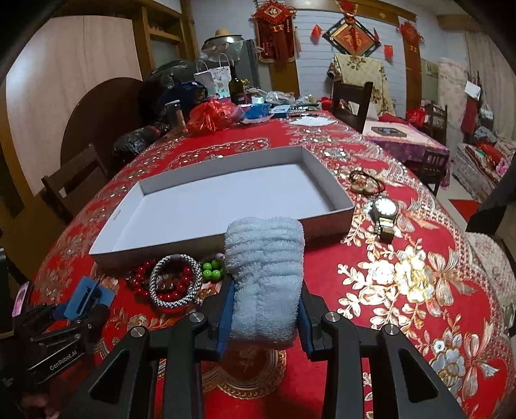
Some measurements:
For someone opposite the camera, to bring the pale blue fluffy scrunchie at <264, 250> closer to the wristwatch at <384, 207>, should I say move it to your right or left?
left
If depth is the z coordinate along the optical axis, pointing away from the lens, is the depth of the pale blue fluffy scrunchie at <264, 250> lower than that of the wristwatch at <384, 207>?
yes
To move the wristwatch at <384, 207> away from the middle of the image, do I slide it left or right?
right
